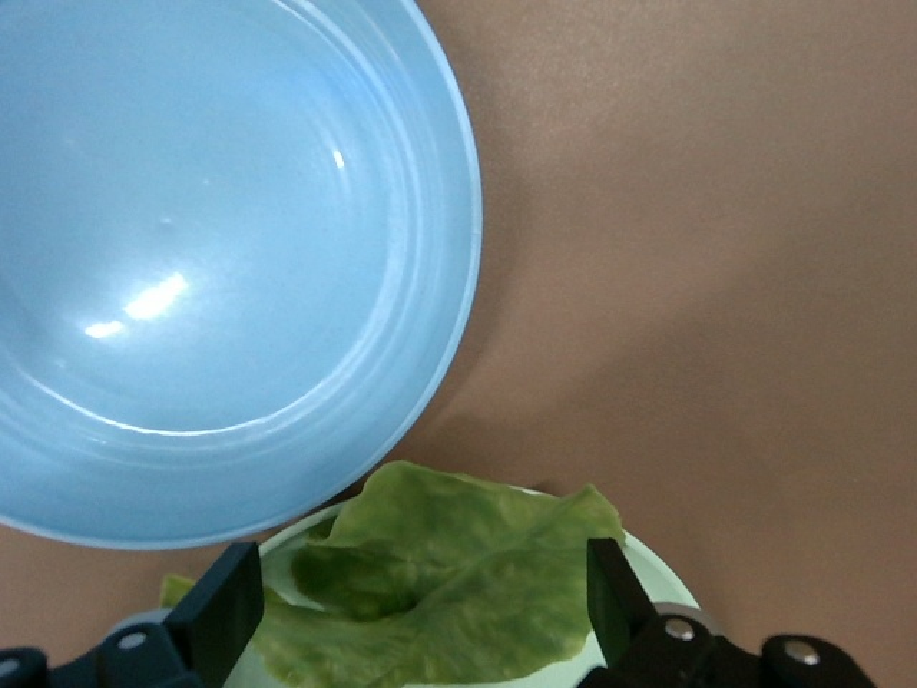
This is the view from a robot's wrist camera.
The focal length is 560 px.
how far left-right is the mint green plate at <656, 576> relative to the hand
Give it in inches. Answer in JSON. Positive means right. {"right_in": 3.0}
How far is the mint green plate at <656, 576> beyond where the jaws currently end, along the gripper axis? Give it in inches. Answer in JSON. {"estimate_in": 0.6}
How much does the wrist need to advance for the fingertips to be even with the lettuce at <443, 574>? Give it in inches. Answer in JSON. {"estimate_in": 0.6}
